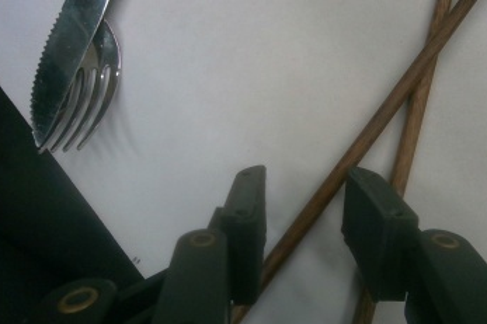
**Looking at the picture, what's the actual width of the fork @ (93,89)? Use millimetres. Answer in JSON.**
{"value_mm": 16}

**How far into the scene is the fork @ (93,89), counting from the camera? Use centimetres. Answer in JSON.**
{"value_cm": 12.7}

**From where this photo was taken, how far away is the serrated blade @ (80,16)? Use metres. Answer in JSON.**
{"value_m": 0.127}

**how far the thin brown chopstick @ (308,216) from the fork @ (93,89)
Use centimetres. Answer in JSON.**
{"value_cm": 10.3}

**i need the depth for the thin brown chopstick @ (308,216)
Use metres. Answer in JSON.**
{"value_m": 0.113}

